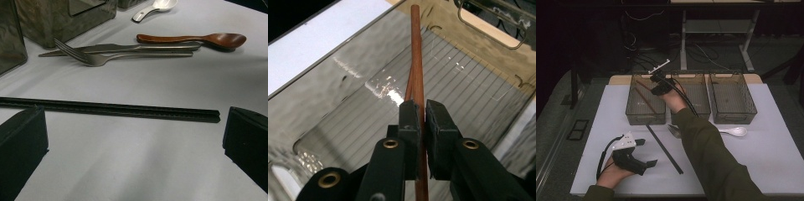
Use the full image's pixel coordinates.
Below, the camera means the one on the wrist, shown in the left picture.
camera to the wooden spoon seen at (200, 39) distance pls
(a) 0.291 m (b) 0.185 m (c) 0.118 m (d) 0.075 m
(a)
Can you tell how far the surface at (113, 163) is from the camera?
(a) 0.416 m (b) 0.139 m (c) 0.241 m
(b)
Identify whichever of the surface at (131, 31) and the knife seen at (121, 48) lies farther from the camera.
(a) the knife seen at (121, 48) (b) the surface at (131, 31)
(b)
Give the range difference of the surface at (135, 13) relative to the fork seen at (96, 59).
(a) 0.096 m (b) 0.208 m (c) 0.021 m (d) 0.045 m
(a)
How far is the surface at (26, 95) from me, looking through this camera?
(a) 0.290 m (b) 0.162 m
(b)
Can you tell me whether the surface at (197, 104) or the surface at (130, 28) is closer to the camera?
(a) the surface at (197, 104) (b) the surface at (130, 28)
(a)
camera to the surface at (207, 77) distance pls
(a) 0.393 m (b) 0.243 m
(b)
